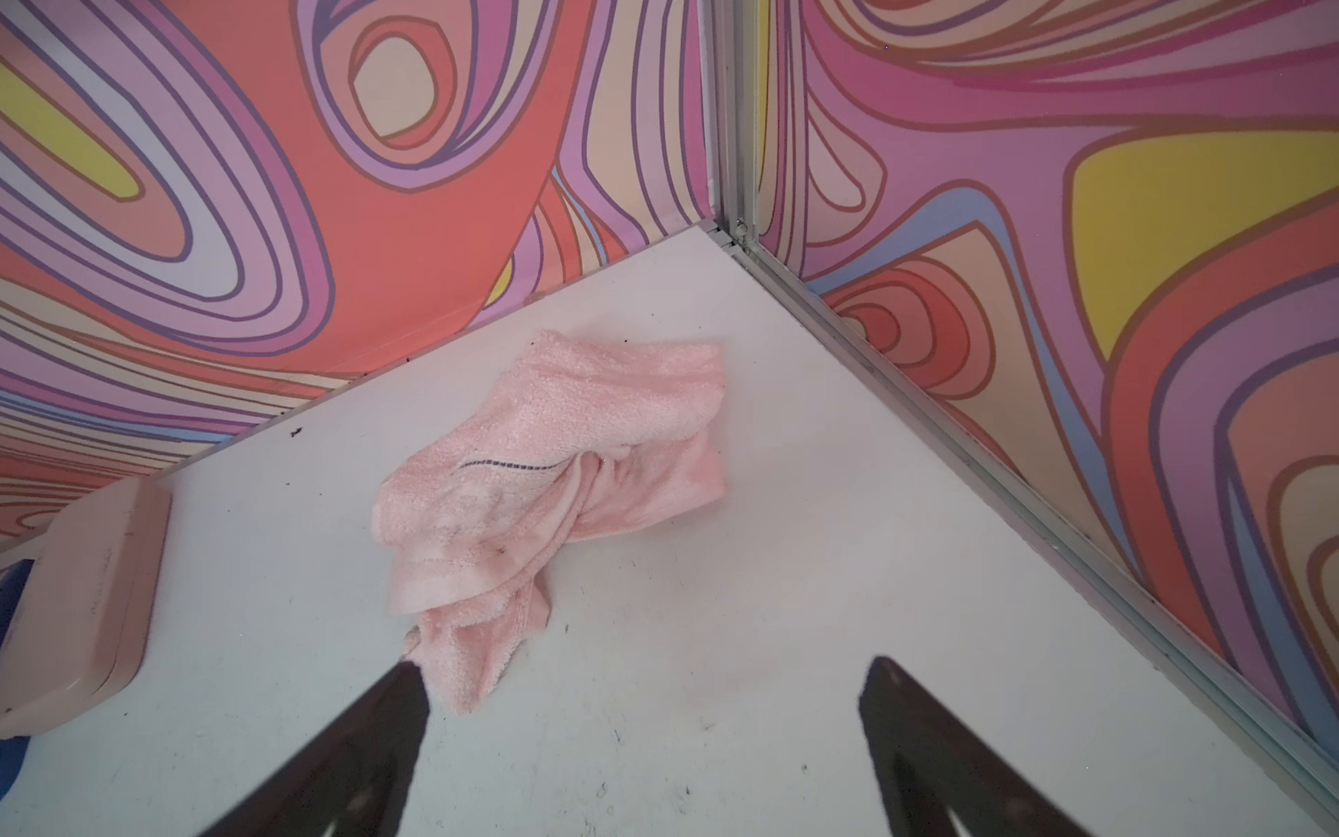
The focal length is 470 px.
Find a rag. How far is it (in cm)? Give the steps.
Pixel: (573, 465)
Edge pixels: (397, 612), (713, 345)
Size in the image = sqrt((713 - 397)^2 + (612 - 345)^2) = 414 px
Real size ≈ 24.4 cm
Depth = focal length * real size / size in the image = 470 * 24.4 / 414 = 27.7 cm
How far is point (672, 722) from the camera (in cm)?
23.9
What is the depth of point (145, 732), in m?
0.286
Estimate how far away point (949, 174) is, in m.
0.267
